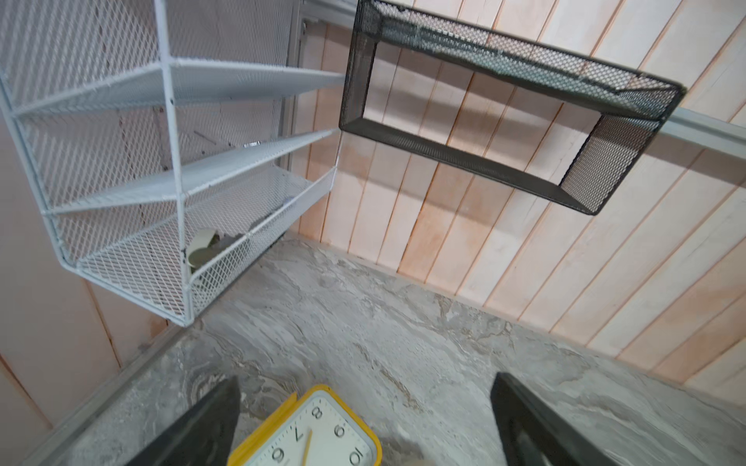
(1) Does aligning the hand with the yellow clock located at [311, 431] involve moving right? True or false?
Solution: False.
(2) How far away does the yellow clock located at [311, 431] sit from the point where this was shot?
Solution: Around 25.7 cm.
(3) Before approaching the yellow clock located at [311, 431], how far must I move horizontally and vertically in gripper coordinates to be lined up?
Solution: Left 5.4 cm; down 18.6 cm.
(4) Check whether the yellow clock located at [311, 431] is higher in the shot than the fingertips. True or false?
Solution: False.
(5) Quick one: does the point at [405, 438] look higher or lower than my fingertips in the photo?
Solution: Lower.
